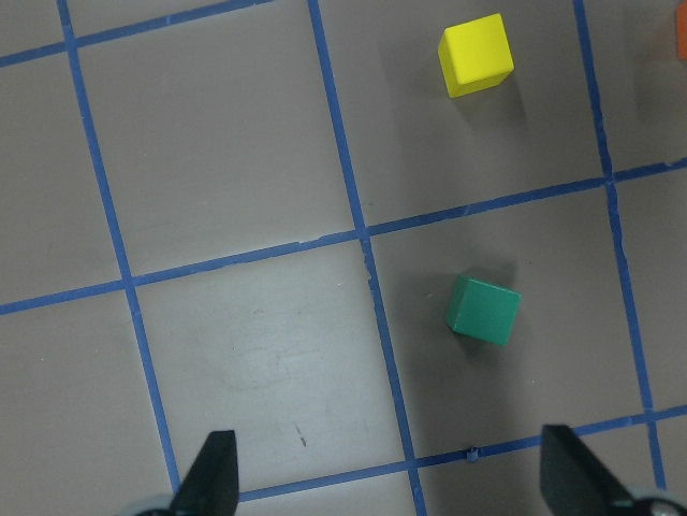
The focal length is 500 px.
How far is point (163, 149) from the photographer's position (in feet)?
1.59

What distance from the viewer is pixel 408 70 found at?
18.66 inches

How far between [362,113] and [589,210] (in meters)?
0.24

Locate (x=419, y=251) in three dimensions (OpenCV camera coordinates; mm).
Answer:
(71, -9, 485)

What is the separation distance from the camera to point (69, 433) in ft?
1.67

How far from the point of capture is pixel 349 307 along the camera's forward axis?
49.1cm

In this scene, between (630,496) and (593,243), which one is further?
(593,243)

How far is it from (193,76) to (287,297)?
0.23m

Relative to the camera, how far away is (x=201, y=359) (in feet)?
1.64

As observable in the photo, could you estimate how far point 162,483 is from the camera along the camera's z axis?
0.51 m

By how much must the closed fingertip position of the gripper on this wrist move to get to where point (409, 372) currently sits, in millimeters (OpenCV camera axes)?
(50, 54, 333)

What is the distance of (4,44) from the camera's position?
1.583ft

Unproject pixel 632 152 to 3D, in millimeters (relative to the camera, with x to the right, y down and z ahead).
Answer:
(273, -103, 473)

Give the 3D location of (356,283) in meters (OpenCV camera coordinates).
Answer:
(0.010, 0.023, 0.489)

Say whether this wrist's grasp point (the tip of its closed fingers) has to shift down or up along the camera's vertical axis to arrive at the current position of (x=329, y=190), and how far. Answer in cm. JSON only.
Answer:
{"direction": "up", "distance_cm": 12.5}

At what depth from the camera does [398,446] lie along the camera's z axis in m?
0.50

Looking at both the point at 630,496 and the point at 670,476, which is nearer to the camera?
the point at 630,496

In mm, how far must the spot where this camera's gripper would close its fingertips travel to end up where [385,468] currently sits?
373

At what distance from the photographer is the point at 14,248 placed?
49.6 cm

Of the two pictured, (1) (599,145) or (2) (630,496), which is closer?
(2) (630,496)

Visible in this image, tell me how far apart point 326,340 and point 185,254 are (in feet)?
0.54

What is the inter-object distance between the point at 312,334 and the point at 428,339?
115 mm

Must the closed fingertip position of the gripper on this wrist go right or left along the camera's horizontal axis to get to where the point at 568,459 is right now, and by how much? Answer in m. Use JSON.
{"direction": "right", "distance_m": 0.044}

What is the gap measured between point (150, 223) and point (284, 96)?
0.18 m

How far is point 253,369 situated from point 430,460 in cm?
20.0
